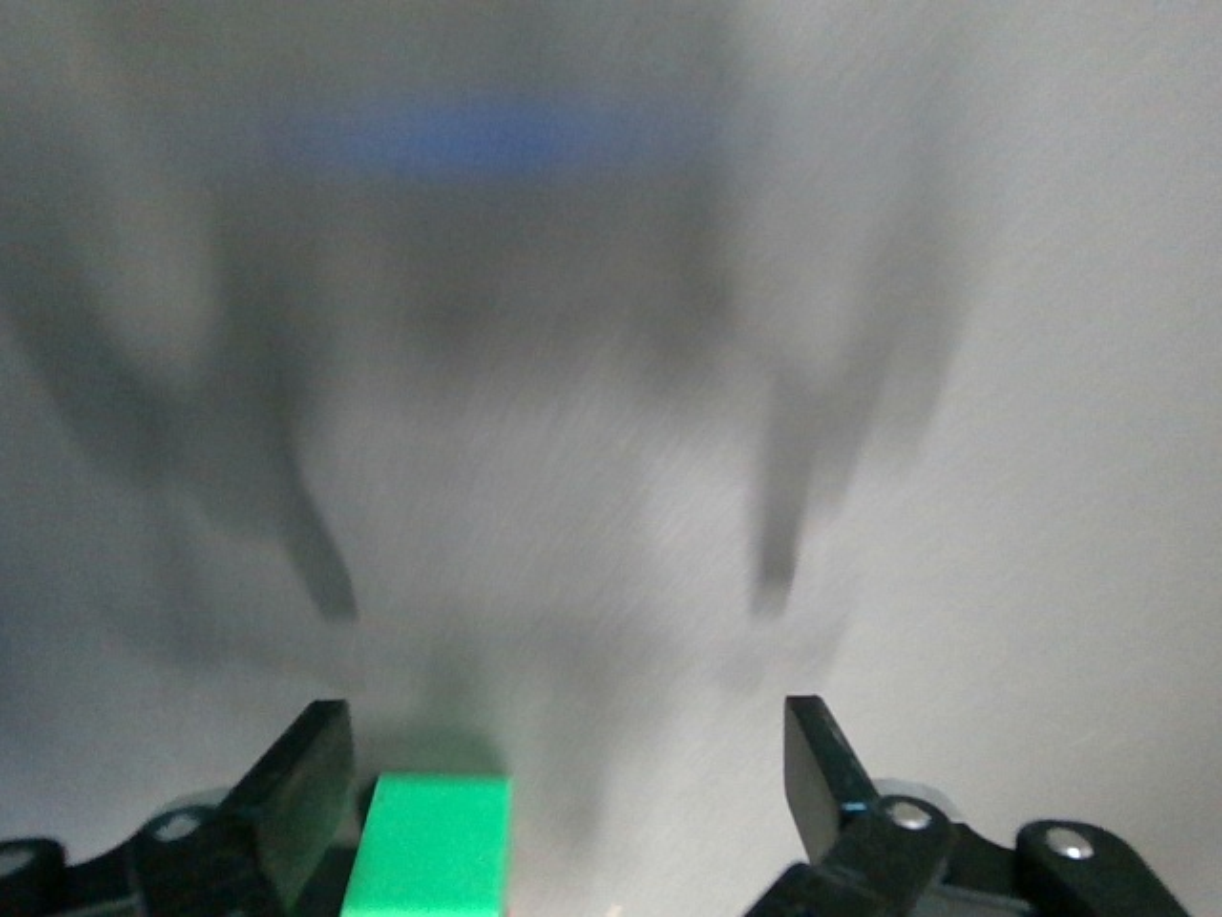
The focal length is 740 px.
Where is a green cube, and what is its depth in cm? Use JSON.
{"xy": [434, 841], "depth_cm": 17.4}
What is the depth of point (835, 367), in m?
0.127
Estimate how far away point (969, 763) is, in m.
0.185
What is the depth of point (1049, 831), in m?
0.099
